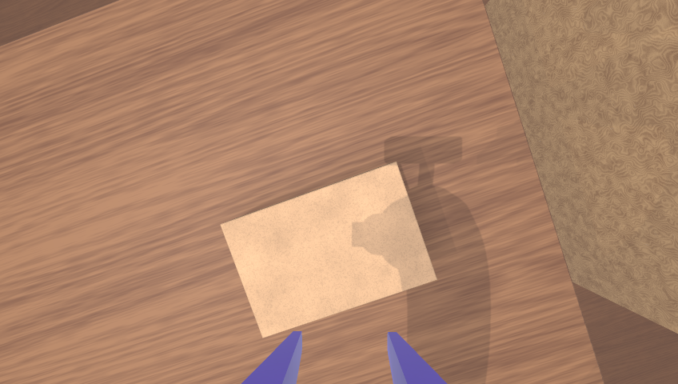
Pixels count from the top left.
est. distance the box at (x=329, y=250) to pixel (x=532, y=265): 0.244 m
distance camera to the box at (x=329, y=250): 0.327 m
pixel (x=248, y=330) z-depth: 0.400 m
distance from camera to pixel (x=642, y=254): 0.606 m
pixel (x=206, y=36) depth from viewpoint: 0.381 m
